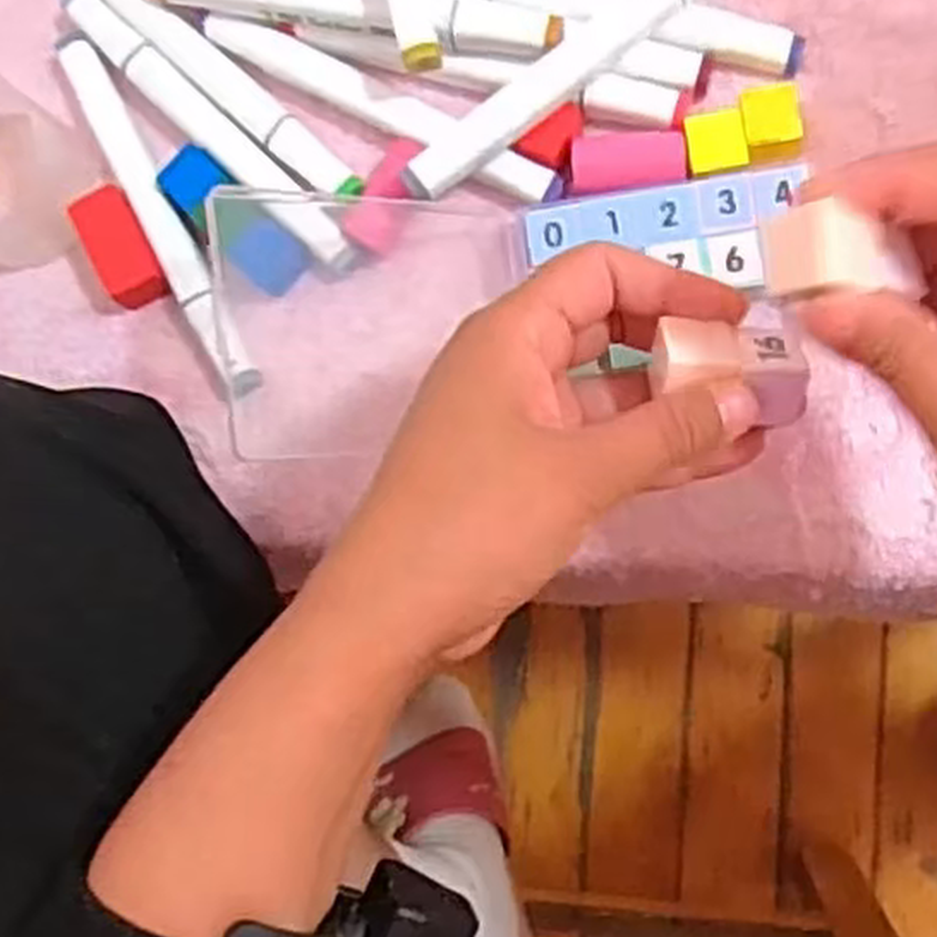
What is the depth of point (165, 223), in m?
0.429
